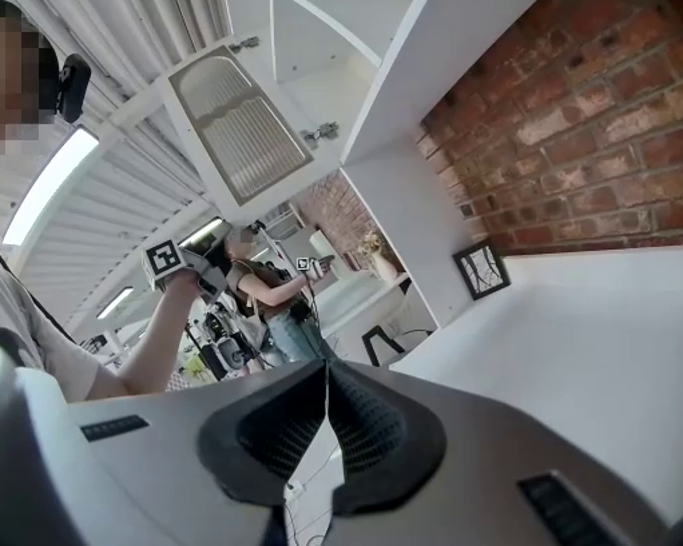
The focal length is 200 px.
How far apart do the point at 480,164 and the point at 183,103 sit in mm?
829

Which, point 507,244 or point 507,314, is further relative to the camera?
point 507,244

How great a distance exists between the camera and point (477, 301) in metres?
0.526

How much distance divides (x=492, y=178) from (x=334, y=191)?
1127 mm

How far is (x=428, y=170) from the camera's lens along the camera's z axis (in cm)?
50.1

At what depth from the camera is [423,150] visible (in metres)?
0.558

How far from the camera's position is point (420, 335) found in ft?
3.266

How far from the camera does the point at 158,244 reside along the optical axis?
276 mm

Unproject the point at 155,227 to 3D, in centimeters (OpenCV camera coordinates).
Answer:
(-290.0, -69.1, 240.8)

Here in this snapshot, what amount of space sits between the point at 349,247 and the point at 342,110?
5.012ft

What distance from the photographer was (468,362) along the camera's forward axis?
1.246 feet

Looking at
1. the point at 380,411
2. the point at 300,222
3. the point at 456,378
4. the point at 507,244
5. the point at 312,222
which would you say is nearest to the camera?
the point at 380,411

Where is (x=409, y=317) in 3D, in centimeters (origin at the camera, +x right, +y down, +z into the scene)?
(34.0, 22.1, 97.8)

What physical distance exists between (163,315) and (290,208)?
315.8cm

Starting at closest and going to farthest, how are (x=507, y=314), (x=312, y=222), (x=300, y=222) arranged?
(x=507, y=314)
(x=312, y=222)
(x=300, y=222)

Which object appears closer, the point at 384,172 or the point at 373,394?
the point at 373,394

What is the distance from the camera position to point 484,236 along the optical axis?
572mm

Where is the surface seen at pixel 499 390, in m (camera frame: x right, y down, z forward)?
(0.279, 0.208, 0.281)

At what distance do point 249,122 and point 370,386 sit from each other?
584mm

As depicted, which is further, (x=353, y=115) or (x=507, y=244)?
(x=507, y=244)

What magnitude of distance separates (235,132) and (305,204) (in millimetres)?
2138

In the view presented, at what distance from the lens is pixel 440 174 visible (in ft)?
1.864

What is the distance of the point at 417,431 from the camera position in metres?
0.051
